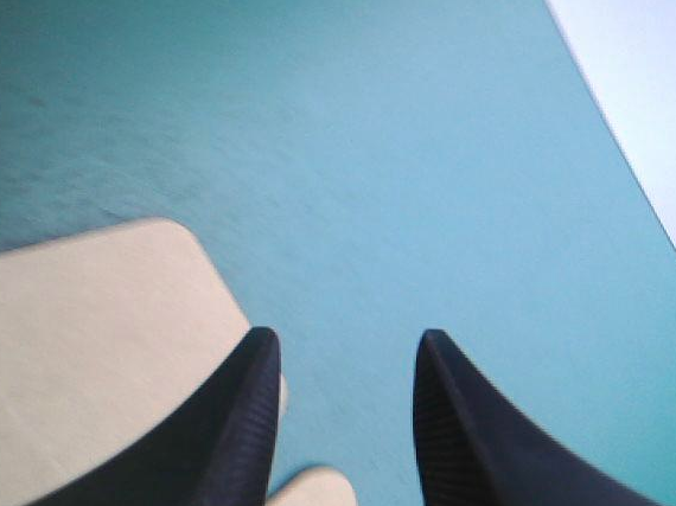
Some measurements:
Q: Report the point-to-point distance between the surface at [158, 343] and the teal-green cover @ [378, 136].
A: 6.4 inches
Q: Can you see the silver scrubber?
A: no
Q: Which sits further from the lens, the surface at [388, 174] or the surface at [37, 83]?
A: the surface at [388, 174]
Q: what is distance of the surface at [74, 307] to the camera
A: 10.1 inches
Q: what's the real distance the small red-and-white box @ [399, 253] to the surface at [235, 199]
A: not in view
